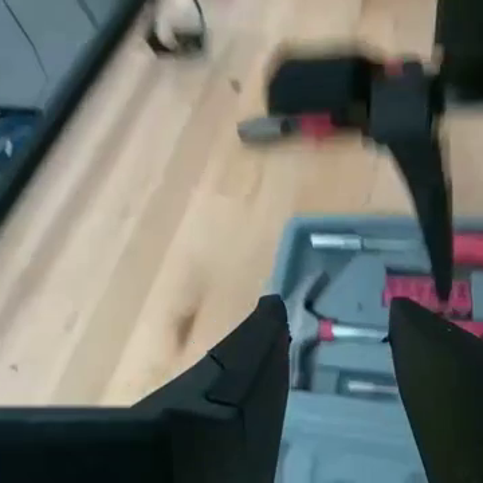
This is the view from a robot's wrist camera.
Vertically, in the gripper's view, how far is the tool case at pixel (348, 443) from the jaws' center line? Use centimeters.
Down 12.5 cm.
Report the depth value at the tool case at pixel (348, 443). Use centimeters.
23.4 cm.
Relative to my gripper, is the tool case at pixel (348, 443) on the left or the right?
Right.
